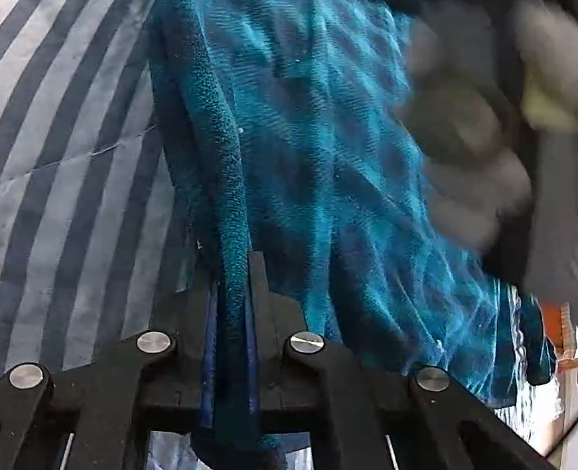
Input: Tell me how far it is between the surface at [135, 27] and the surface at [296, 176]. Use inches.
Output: My estimate is 4.5 inches.
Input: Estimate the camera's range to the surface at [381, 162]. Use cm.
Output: Roughly 27.2 centimetres from the viewpoint.
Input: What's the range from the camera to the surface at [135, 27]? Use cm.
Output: Somewhere near 17.4 centimetres.
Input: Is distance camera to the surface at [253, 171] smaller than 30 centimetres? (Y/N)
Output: Y
